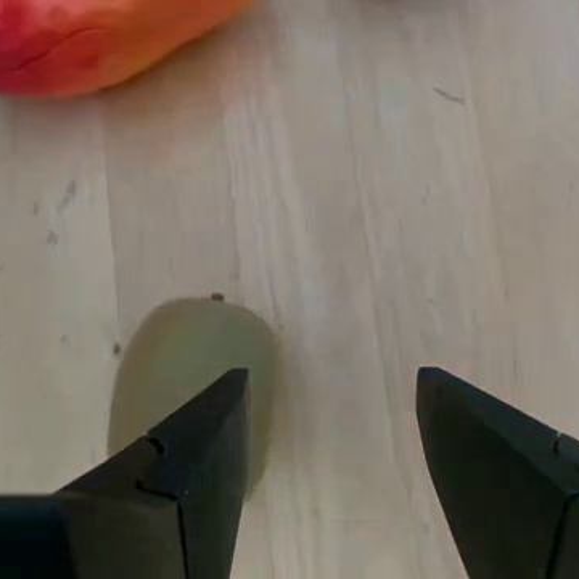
(1) In order to align with the red-orange-yellow oblong fruit at <26, 47>, should the arm translate left or right?
Solution: left
(2) Within 2 centimeters, is the end effector aimed at the brown-green oval fruit at <201, 336>? (Y/N)
Solution: N
(3) remaining end effector advance to the red-orange-yellow oblong fruit at <26, 47>?
Solution: 7.7 centimeters
